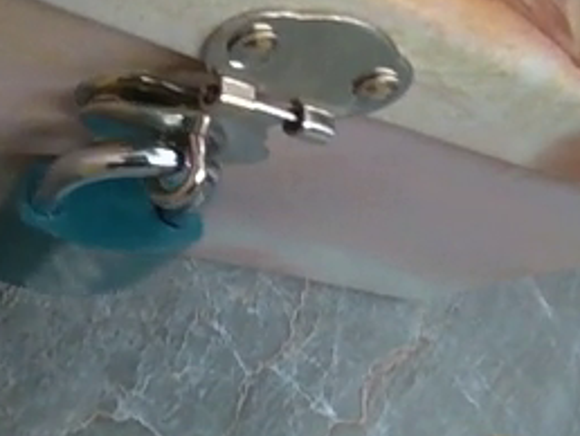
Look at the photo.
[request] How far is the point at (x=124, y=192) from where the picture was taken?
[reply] The distance from the camera to the point at (x=124, y=192) comes out to 104 mm.
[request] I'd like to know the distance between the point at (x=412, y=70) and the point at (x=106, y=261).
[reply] Measured point to point, the point at (x=412, y=70) and the point at (x=106, y=261) are 50 mm apart.
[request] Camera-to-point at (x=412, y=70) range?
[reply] The z-distance from the camera to the point at (x=412, y=70) is 87 mm.
